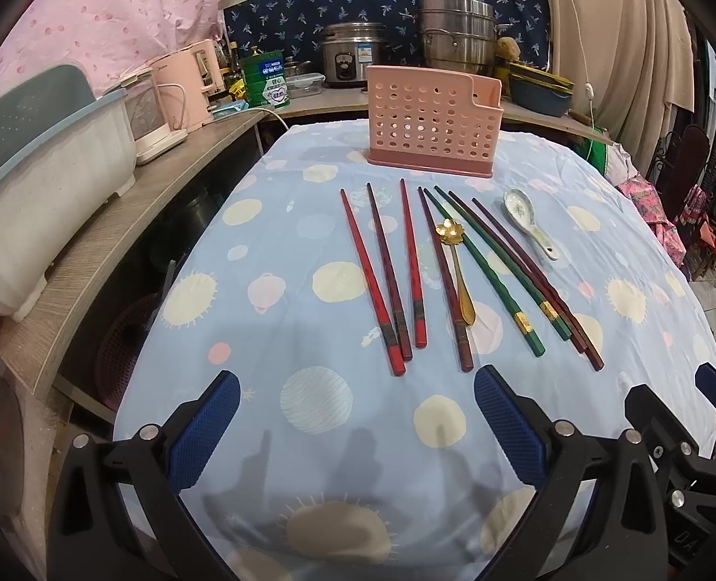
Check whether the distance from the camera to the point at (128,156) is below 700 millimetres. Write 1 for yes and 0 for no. 1
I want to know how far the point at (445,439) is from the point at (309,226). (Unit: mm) 235
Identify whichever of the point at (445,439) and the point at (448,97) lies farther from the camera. point at (448,97)
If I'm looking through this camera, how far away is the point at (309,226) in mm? 292
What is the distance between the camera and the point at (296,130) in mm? 525
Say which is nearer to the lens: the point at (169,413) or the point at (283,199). point at (169,413)
